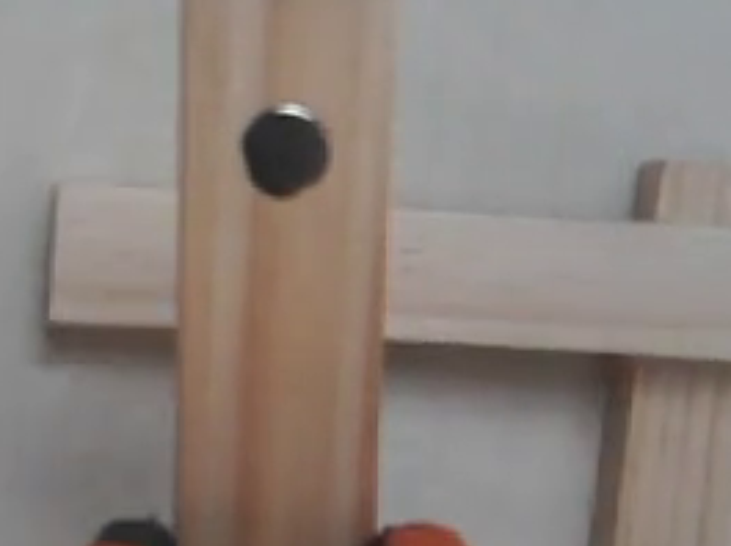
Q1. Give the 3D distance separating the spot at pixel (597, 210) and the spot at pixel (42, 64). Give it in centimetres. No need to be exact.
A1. About 8 centimetres.

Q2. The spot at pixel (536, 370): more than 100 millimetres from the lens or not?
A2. Yep

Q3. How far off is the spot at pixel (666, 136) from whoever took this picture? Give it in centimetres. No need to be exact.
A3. Estimated at 20 centimetres.

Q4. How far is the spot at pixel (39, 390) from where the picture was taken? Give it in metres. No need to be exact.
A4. Roughly 0.17 metres from the viewpoint.

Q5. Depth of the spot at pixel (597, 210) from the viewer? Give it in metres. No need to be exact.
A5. That's 0.20 metres.

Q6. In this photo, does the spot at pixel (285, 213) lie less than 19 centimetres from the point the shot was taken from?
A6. Yep

